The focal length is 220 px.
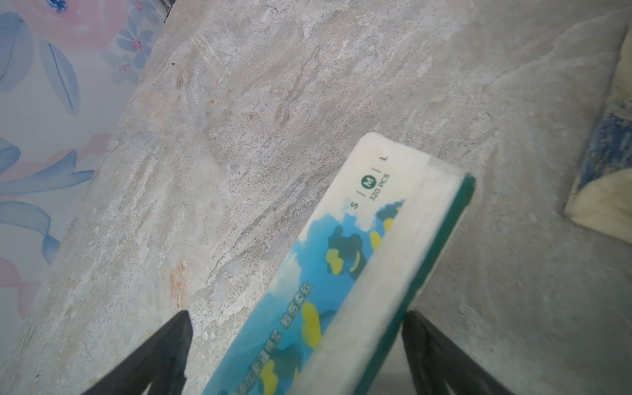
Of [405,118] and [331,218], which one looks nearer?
[331,218]

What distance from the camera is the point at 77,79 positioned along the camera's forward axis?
325 mm

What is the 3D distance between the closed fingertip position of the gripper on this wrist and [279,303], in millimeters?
13

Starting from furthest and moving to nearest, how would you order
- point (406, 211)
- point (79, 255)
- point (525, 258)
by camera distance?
point (79, 255) → point (525, 258) → point (406, 211)

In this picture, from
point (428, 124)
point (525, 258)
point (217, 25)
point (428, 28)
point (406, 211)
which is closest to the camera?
point (406, 211)

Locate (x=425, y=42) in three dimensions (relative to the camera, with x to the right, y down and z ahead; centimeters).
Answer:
(12.5, -14.7, 22.4)

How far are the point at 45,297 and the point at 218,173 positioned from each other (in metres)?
0.255

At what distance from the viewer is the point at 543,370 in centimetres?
13.5

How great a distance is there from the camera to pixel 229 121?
264 mm

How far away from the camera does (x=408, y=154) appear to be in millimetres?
106

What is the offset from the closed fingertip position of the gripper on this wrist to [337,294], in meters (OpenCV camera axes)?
(0.014, -0.012, -0.001)

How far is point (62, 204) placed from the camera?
331 mm

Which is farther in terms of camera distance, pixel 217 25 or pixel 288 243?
pixel 217 25

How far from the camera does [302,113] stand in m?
0.238

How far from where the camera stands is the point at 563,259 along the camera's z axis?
0.147m

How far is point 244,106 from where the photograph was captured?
0.264 m

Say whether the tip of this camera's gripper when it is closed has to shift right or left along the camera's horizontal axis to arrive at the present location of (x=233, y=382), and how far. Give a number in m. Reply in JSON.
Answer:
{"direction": "left", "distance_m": 0.030}

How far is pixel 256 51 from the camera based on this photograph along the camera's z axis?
28.6 centimetres

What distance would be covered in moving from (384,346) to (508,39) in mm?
271

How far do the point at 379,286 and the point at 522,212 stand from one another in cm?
14.9

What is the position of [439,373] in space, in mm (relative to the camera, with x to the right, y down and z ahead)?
(46, 55, 74)

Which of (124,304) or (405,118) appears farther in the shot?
(124,304)

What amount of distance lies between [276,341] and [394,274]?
5.6 cm

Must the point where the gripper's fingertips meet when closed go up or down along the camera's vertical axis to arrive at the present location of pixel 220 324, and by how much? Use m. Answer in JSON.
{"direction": "down", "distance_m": 0.054}

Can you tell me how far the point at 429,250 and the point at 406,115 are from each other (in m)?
0.154

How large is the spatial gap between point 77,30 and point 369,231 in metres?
0.477

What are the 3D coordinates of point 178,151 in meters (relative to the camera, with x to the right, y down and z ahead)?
(-0.152, -0.053, 0.272)
